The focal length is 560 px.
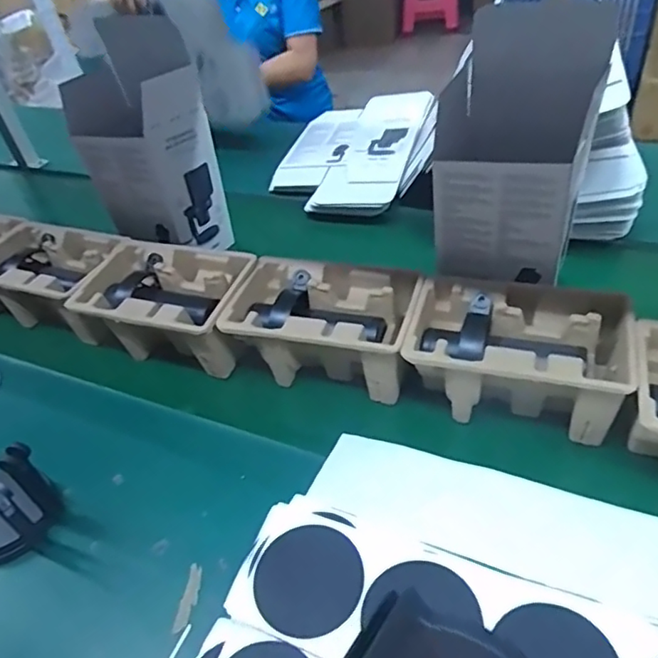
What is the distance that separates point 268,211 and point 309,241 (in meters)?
0.101

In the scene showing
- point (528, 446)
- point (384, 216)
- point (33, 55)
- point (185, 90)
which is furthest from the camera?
point (33, 55)

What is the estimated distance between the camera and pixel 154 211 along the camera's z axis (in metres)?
0.864

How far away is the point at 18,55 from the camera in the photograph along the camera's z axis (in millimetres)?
2347

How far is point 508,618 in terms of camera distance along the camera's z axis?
0.440 meters

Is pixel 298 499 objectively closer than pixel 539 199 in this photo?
Yes

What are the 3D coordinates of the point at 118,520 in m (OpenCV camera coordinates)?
(-0.228, 0.208, 0.606)

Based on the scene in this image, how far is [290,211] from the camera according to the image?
107.3 centimetres

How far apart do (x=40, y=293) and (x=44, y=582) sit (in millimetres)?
378

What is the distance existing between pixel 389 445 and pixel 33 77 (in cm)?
256.1

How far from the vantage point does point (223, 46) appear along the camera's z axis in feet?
3.727

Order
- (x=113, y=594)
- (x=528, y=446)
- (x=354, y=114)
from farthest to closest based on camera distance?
(x=354, y=114) > (x=528, y=446) > (x=113, y=594)

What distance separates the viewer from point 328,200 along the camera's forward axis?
1043 mm

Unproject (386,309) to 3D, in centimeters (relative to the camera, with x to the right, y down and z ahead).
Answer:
(7.1, -2.4, 68.8)

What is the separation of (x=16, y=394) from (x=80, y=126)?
45.6cm

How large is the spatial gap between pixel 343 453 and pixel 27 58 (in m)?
2.471

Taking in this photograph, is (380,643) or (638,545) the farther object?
(638,545)

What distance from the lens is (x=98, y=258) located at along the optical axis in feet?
2.680

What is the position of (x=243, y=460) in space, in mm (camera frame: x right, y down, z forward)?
(-96, 148, 628)

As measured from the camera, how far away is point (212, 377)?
735 mm

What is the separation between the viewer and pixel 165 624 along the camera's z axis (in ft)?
1.701

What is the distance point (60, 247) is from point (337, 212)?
461 millimetres

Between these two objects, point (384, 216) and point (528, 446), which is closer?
point (528, 446)
